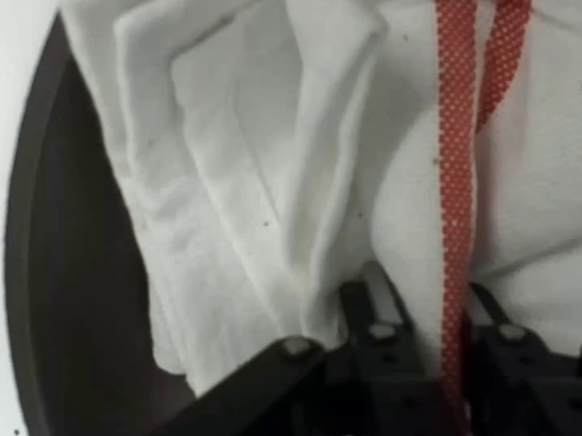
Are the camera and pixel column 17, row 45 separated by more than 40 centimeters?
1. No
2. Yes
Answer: 1
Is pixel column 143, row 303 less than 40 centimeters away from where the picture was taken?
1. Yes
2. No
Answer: 1
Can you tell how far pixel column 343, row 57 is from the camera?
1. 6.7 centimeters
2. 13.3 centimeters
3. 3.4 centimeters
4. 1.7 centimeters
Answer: 2
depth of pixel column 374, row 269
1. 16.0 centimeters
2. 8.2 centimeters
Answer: 1
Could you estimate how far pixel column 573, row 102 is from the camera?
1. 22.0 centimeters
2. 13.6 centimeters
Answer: 2
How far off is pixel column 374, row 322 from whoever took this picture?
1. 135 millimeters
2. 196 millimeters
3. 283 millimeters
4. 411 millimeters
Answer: 1
